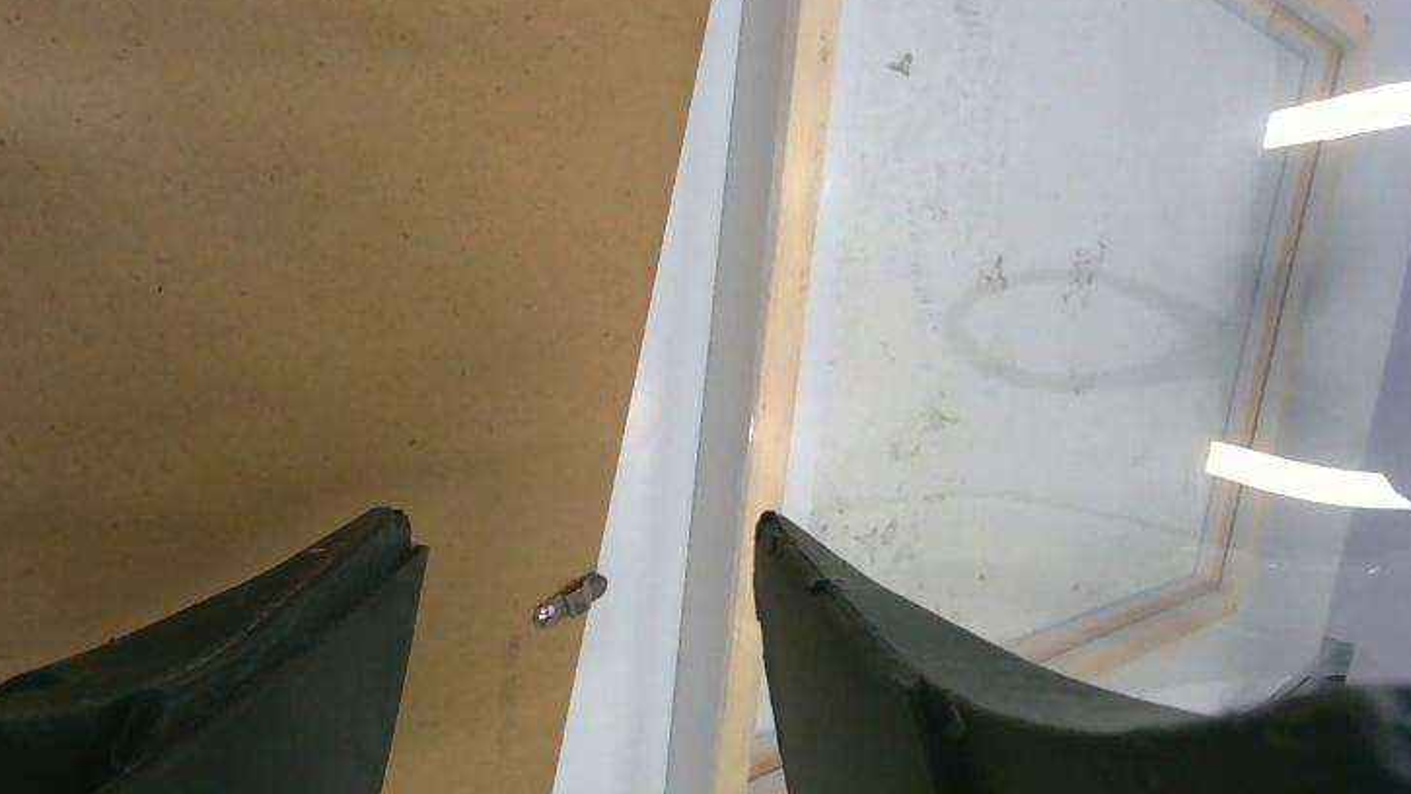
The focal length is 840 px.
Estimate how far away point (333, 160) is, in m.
0.169
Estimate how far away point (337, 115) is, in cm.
16.7
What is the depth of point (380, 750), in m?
0.126
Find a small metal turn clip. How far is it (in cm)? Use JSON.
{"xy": [571, 602], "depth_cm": 22.4}
